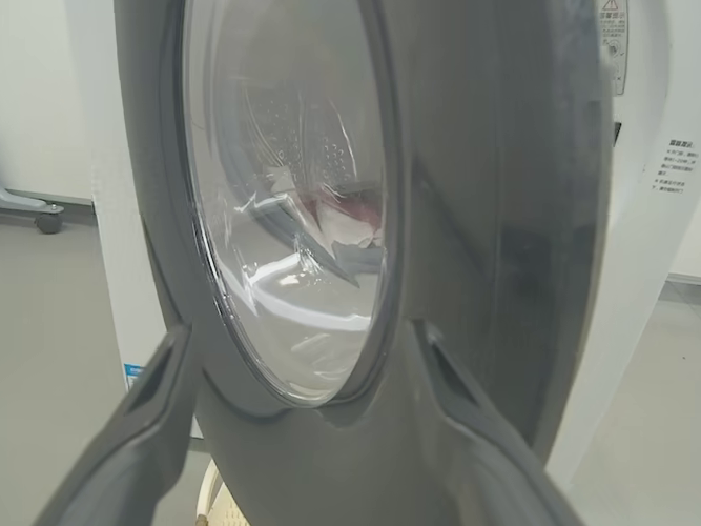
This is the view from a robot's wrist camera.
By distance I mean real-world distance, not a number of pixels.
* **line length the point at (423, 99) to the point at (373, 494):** 0.137 metres
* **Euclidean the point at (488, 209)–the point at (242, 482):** 0.229 metres
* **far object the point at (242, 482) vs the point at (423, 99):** the point at (242, 482)
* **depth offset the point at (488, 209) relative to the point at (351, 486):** -0.078 metres
